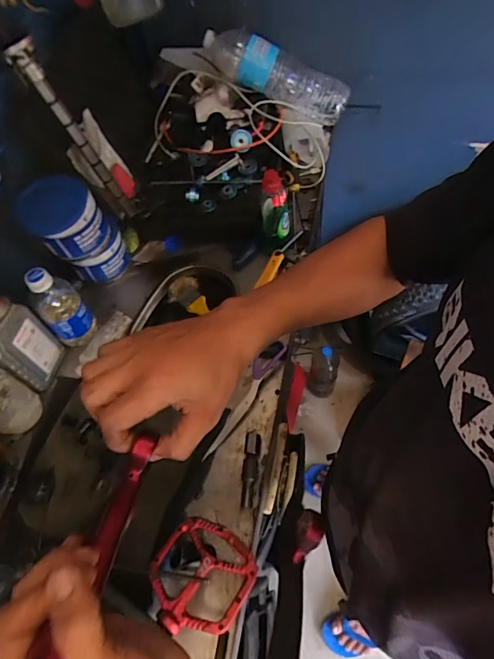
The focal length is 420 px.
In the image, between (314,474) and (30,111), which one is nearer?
(30,111)

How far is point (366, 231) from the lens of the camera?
16.90 inches

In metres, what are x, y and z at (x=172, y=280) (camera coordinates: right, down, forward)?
(-0.129, -0.087, 0.749)

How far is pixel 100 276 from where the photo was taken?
74.5 centimetres

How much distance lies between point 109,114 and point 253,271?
46.4 centimetres

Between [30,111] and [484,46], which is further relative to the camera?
[484,46]

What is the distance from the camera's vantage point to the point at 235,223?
2.443 feet

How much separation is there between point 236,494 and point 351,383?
100.7 cm

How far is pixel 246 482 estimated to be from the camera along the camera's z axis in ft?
1.862

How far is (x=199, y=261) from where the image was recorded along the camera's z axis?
75.6 cm

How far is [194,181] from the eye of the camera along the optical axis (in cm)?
79.1

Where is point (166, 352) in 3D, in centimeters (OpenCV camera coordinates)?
(-6.2, 1.7, 33.8)

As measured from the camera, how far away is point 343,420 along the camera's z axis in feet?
4.807

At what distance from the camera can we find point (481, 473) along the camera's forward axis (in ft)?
0.828

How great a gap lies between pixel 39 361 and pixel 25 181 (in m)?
0.262

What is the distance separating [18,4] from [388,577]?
0.847 meters

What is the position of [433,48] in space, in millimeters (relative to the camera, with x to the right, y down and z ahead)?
(365, -549, 776)

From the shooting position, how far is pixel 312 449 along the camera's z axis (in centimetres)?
142.2

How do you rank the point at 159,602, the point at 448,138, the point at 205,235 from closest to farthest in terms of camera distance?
the point at 159,602
the point at 205,235
the point at 448,138

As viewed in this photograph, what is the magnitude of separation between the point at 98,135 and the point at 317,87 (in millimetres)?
441

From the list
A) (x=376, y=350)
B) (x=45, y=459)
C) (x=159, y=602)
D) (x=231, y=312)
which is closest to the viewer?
(x=231, y=312)
